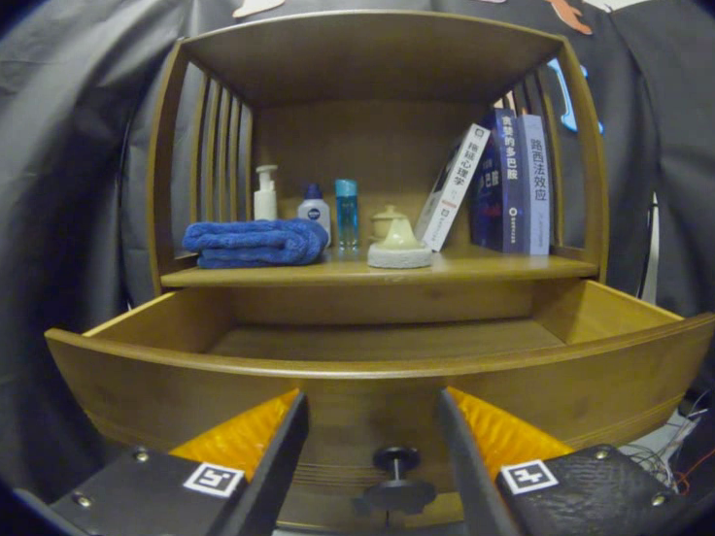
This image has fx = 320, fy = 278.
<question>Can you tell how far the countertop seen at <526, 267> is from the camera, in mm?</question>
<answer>326 mm.</answer>
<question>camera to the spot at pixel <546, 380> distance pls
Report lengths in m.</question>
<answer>0.138 m.</answer>
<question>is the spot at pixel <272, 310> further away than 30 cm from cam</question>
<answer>Yep.</answer>
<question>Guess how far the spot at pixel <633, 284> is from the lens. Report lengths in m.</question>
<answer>0.778 m.</answer>
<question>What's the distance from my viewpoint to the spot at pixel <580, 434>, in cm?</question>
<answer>14.2 cm.</answer>
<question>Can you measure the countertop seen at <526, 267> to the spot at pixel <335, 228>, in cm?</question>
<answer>40.3 cm.</answer>
